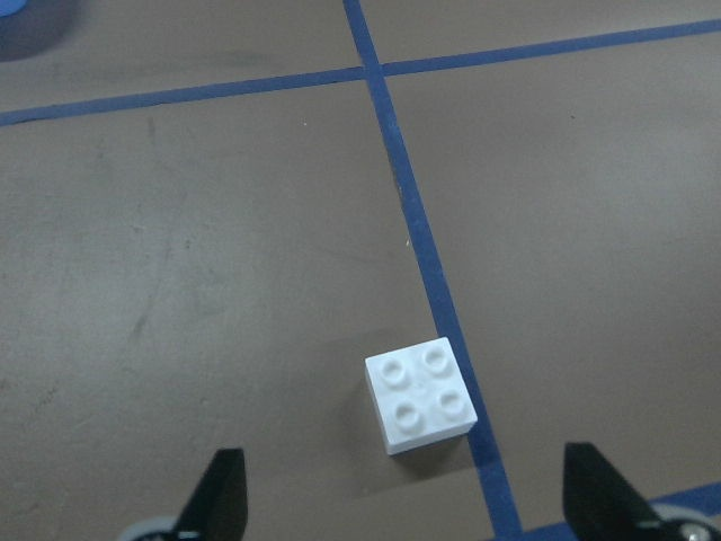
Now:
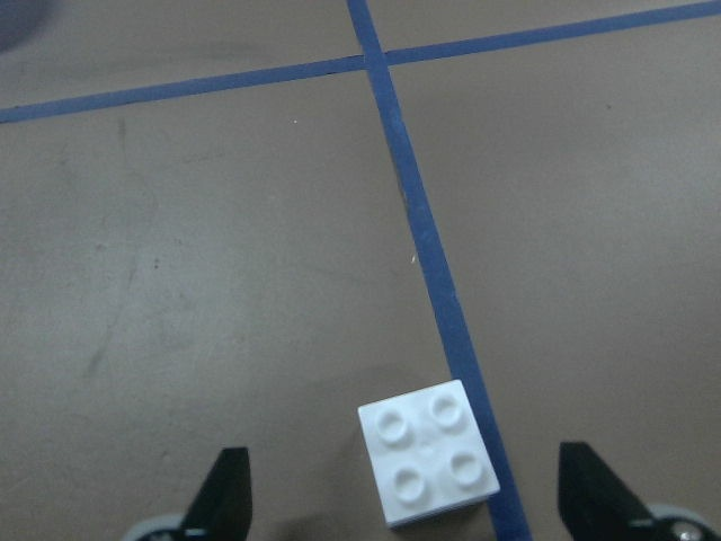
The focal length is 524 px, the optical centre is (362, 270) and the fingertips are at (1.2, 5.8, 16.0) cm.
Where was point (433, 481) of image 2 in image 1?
[426, 413]
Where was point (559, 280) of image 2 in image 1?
[527, 261]
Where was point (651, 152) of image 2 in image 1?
[606, 156]
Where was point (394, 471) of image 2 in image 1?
[395, 406]
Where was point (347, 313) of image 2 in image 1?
[352, 287]
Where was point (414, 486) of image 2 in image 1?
[410, 416]
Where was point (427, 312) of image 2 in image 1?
[419, 286]
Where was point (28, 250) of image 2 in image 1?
[74, 232]
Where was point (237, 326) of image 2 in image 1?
[260, 296]
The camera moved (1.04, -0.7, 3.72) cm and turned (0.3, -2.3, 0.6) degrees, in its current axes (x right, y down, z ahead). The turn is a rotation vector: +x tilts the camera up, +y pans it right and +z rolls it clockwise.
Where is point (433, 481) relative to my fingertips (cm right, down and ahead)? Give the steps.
In image 1: (426, 413)
Lens distortion: small
Without the rotation = (426, 413) rotated by (-0.3, 2.3, -0.6) degrees = (449, 416)
Disparity in y = 416 - 481 = -65 px
Pixels from centre = 416 - 270 = 146 px
Depth = (focal length * move down - pixels from centre * move ahead) / disparity = (524 * (-0.7) - 146 * 3.72) / (-65) = (-366.8 - 543.12) / (-65) = -909.92 / (-65) = 14.0 cm
Right of the camera = (x - centre x) * depth / focal length = (433 - 362) * 14.0 / 524 = 1.9 cm
Down from the camera = (y - centre y) * depth / focal length = (481 - 270) * 14.0 / 524 = 5.6 cm
From the fingertips = (right, down, depth) - fingertips = (1.9, 5.6, 14.0) - (1.2, 5.8, 16.0) = (0.7, -0.2, -2.0) cm
Would closing now pinch that exact spot? yes
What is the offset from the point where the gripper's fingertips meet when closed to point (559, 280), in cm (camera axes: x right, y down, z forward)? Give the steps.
In image 1: (527, 261)
Lens distortion: small
Without the rotation = (527, 261) rotated by (-0.3, 2.3, -0.6) degrees = (550, 262)
Disparity in y = 262 - 280 = -18 px
Pixels from centre = 262 - 270 = -8 px
Depth = (focal length * move down - pixels from centre * move ahead) / disparity = (524 * (-0.7) - (-8) * 3.72) / (-18) = (-366.8 - (-29.76)) / (-18) = -337.04 / (-18) = 18.7 cm
Right of the camera = (x - centre x) * depth / focal length = (559 - 362) * 18.7 / 524 = 7.0 cm
Down from the camera = (y - centre y) * depth / focal length = (280 - 270) * 18.7 / 524 = 0.4 cm
From the fingertips = (right, down, depth) - fingertips = (7.0, 0.4, 18.7) - (1.2, 5.8, 16.0) = (5.8, -5.4, 2.7) cm
Would closing now pinch that exact spot? no
